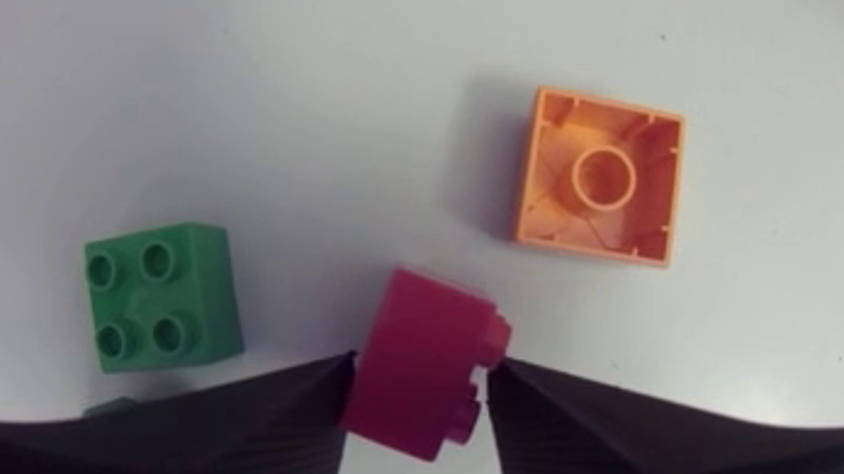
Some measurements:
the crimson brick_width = 22 millimeters
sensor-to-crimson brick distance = 97 millimeters
